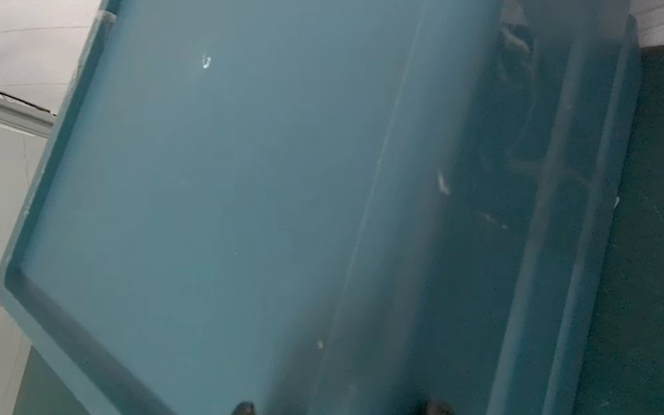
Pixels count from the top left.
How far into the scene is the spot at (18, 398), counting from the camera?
0.617 m

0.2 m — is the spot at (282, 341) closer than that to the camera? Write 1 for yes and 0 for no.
1

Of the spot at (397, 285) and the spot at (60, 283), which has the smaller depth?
The spot at (397, 285)

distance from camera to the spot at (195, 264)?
0.131 m

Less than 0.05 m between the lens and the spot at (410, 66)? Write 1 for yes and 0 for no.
0

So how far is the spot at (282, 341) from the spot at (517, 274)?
0.073 m

